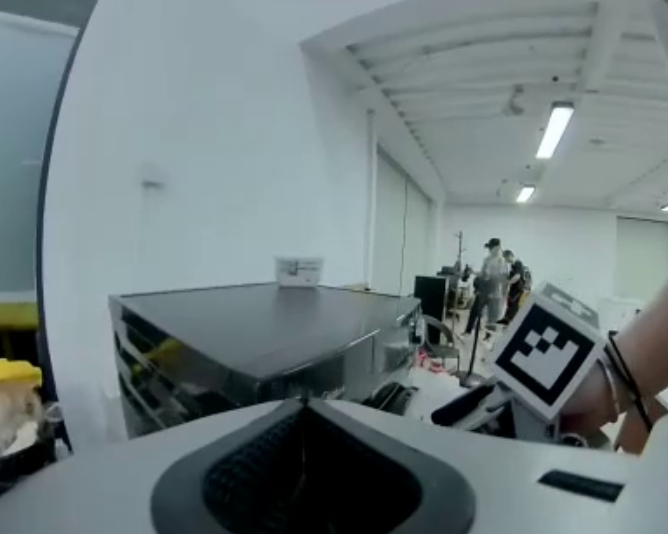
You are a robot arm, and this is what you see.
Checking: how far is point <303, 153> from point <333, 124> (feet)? Roughly 1.5 ft in a straight line.
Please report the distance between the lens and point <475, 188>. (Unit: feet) About 16.7 ft.
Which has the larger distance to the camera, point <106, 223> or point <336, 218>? Probably point <336, 218>.
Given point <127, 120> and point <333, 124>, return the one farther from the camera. I'd go with point <333, 124>.
